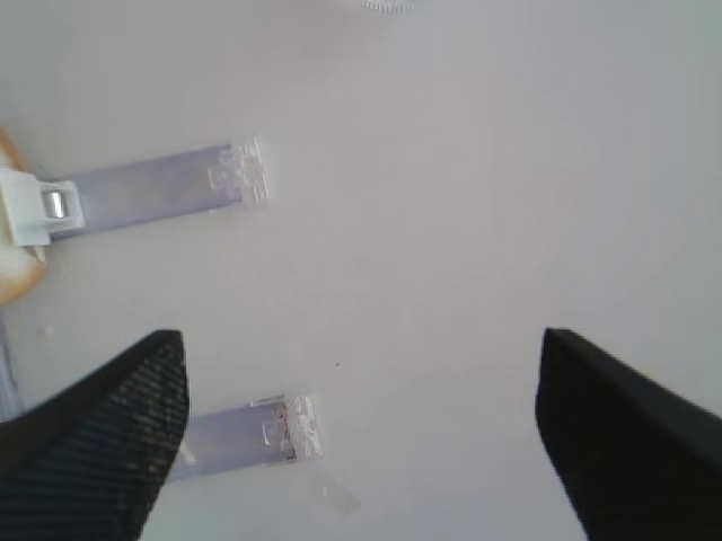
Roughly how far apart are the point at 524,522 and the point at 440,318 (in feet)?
0.42

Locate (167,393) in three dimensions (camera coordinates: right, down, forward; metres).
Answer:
(-0.039, 0.028, 0.111)

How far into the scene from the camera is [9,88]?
301 mm

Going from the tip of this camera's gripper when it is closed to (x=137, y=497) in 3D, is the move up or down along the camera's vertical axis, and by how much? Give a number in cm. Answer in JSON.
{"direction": "down", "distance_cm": 1.9}

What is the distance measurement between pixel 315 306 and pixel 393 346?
0.165ft

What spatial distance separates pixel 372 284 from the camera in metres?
0.31

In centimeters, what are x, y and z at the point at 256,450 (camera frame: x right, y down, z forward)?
(-6.2, 11.4, 31.9)

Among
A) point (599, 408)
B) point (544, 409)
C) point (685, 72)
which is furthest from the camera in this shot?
point (685, 72)

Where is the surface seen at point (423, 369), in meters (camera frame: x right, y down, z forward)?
(0.034, 0.067, 0.315)

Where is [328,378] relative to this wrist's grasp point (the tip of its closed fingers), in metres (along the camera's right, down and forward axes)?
(-0.020, 0.047, 0.193)

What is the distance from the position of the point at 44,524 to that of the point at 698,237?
33.2 cm

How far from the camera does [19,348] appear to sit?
315 millimetres

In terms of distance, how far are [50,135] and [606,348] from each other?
0.33 metres

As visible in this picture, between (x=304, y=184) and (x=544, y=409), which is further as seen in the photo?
(x=304, y=184)

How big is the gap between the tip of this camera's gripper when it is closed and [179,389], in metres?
0.04

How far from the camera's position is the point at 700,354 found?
1.032 ft

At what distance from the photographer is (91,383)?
0.306 ft

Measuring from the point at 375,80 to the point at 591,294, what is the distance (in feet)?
0.56

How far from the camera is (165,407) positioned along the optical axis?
110 millimetres

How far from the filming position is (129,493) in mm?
96

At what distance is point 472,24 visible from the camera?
0.30 metres

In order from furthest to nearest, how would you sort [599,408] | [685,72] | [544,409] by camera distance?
1. [685,72]
2. [544,409]
3. [599,408]

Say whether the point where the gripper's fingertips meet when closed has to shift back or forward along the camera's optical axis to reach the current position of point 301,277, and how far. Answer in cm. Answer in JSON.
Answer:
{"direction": "forward", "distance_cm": 18.8}

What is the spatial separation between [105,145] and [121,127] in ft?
0.04

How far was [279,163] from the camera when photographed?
305mm

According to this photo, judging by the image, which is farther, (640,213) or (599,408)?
(640,213)

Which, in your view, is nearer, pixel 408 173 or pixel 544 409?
pixel 544 409
